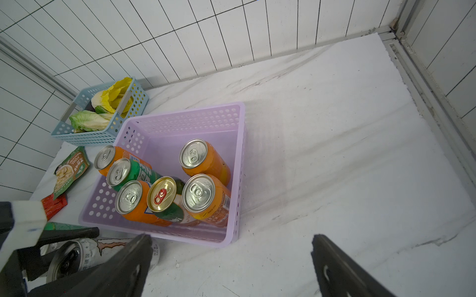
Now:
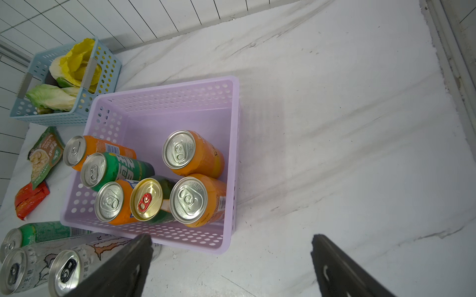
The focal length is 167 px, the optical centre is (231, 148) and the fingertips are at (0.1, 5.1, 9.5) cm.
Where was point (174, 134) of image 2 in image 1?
[191, 142]
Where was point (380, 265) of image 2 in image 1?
[382, 273]
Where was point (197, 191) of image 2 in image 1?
[206, 186]
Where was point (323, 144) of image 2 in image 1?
[318, 160]
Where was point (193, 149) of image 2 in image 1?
[205, 153]
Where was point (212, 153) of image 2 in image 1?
[220, 161]
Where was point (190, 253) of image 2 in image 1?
[193, 261]
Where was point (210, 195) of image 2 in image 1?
[217, 190]
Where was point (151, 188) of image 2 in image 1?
[166, 185]
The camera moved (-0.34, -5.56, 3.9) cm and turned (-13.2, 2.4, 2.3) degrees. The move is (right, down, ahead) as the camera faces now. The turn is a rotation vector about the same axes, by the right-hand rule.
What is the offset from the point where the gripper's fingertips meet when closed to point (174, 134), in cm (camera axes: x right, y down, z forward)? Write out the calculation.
Same point in image 1: (191, 142)
Lens distortion: small
Without the rotation = (191, 142) rotated by (13.2, -2.4, -2.3) degrees = (181, 104)
Shift in y = 104 − 134 = -30 px
Pixels from centre = 104 − 148 = -44 px
Depth = (focal length × move down − pixels from centre × move ahead) ÷ shift = (167 × (-5.56) − (-44) × 3.9) ÷ (-30) = (-928.52 − (-171.6)) ÷ (-30) = -756.92 ÷ (-30) = 25.2 cm
Right of the camera ≈ -8.5 cm
Down from the camera ≈ -2.0 cm
From the fingertips = (right, down, depth) − fingertips = (-8.5, -2.0, 25.2) − (0.1, 5.1, 9.5) = (-8.6, -7.1, 15.7) cm
If I closed now, would that point be between the fingertips? no
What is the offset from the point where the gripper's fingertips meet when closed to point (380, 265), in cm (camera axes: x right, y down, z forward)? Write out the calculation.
Same point in image 1: (382, 273)
Lens distortion: small
Without the rotation = (382, 273) rotated by (13.2, -2.4, -2.3) degrees = (356, 213)
Shift in y = 213 − 265 = -52 px
Pixels from centre = 213 − 148 = 65 px
Depth = (focal length × move down − pixels from centre × move ahead) ÷ shift = (167 × (-5.56) − 65 × 3.9) ÷ (-52) = (-928.52 − 253.5) ÷ (-52) = -1182.02 ÷ (-52) = 22.7 cm
Right of the camera ≈ 20.4 cm
Down from the camera ≈ 14.9 cm
From the fingertips = (right, down, depth) − fingertips = (20.4, 14.9, 22.7) − (0.1, 5.1, 9.5) = (20.3, 9.8, 13.2) cm
If I closed now, would that point be between the fingertips? no
